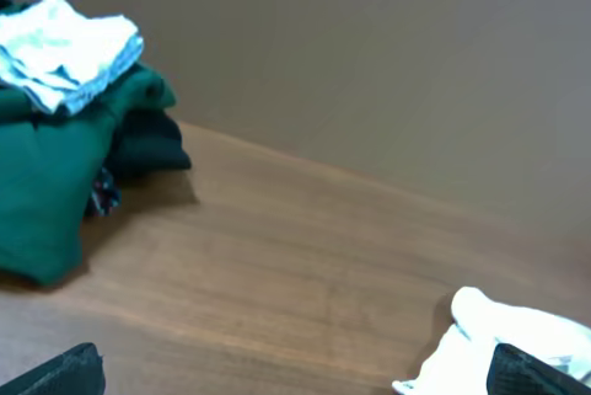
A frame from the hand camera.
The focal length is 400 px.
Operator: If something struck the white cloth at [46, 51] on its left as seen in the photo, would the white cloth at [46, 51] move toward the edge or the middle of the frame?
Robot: the middle
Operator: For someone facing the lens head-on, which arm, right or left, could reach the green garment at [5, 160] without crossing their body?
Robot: right
